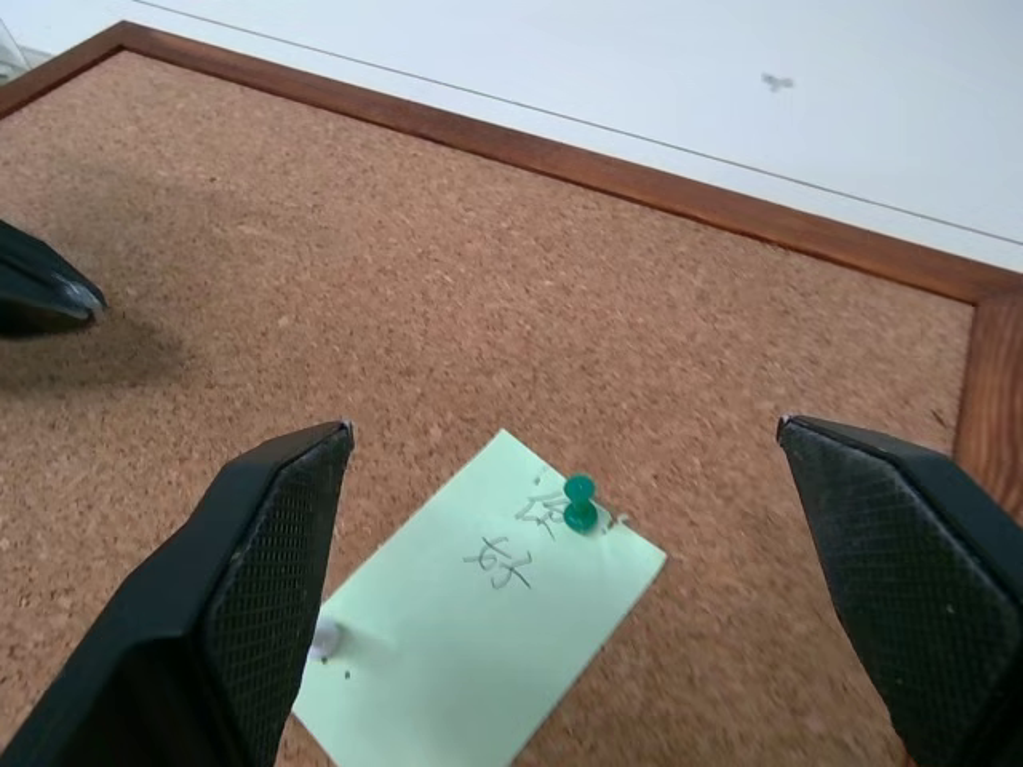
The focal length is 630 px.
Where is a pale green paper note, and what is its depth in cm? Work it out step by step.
Location: (456, 659)
Edges: (370, 557), (557, 702)
Apparent span = √((557 - 370)² + (702 - 557)²) = 237 px
True span ≈ 5.0 cm
Distance = focal length · true span / apparent span = 630 · 5.0 / 237 = 13.3 cm
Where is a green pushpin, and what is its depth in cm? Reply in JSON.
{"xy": [581, 512], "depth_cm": 14.0}
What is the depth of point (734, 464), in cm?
15.3
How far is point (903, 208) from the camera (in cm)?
22.6
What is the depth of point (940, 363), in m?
0.168
